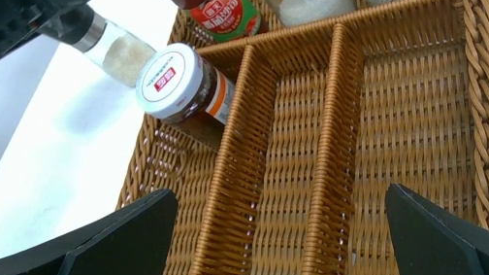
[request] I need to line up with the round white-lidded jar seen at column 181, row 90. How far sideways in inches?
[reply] left: 3.0 inches
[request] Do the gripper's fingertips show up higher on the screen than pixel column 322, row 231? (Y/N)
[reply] Y
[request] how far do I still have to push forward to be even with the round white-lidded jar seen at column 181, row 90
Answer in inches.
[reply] 5.1 inches
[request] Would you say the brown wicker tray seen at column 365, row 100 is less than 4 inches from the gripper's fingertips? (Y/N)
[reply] N
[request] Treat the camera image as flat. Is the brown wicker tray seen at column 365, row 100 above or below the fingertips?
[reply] above
